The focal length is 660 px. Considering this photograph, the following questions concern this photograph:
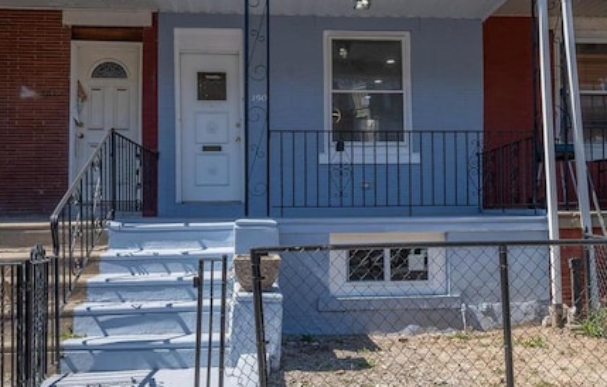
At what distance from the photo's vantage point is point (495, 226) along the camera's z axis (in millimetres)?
7009

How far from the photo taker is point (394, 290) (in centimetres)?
717

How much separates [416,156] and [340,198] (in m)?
1.17

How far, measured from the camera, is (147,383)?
15.7ft

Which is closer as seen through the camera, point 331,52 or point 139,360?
point 139,360

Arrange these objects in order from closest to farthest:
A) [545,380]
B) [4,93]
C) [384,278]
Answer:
[545,380] → [384,278] → [4,93]

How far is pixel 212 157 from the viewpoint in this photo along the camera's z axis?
28.6 feet

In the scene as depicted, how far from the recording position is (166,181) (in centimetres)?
853

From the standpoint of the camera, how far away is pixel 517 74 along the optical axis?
349 inches

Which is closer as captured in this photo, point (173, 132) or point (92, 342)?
point (92, 342)

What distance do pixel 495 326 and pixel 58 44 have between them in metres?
6.45

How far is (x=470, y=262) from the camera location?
279 inches

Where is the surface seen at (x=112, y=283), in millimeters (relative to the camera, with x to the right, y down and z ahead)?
(-1627, 767, 5688)

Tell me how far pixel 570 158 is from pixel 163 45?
5.39m

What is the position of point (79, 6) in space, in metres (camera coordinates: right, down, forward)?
(-2.85, -2.39, 8.52)

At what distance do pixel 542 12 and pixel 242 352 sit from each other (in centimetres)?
477

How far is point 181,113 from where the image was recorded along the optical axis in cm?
868

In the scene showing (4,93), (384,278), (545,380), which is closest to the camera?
(545,380)

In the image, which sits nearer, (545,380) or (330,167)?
(545,380)

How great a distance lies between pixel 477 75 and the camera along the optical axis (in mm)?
8785

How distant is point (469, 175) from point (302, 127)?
2.32 meters

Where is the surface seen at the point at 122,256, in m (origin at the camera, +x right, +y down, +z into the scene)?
(-1.64, 0.57, 6.03)

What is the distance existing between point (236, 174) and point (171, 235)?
2.41 m
